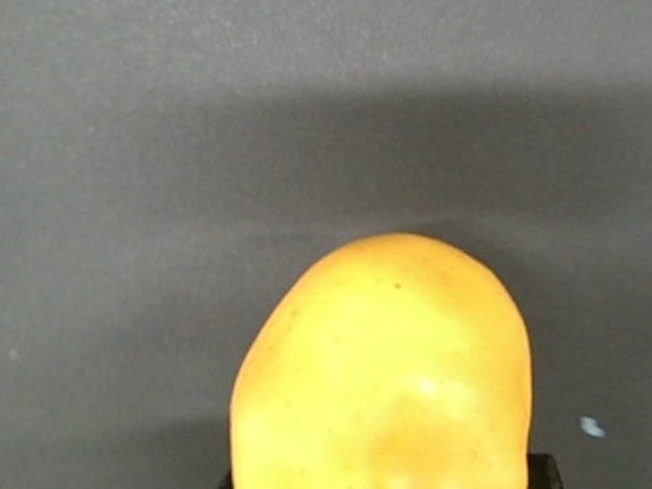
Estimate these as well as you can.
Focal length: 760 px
range to the spot at pixel (228, 48) = 6.6 in
distance camera to the spot at pixel (403, 0) = 6.4 in
distance camera to the spot at pixel (309, 150) = 6.8 in
